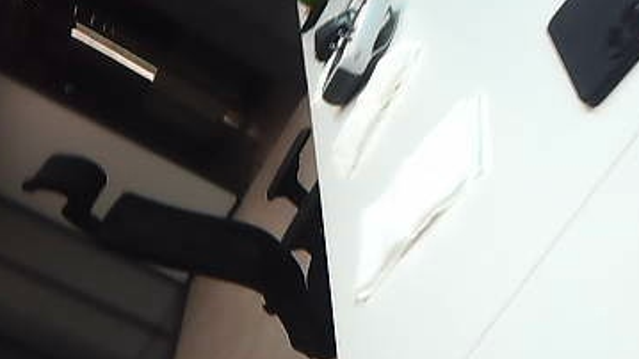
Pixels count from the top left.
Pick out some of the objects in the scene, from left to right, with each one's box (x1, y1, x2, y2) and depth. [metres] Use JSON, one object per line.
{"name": "white napkin", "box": [333, 41, 422, 178], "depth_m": 1.090}
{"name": "white napkin", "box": [356, 96, 484, 302], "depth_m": 0.746}

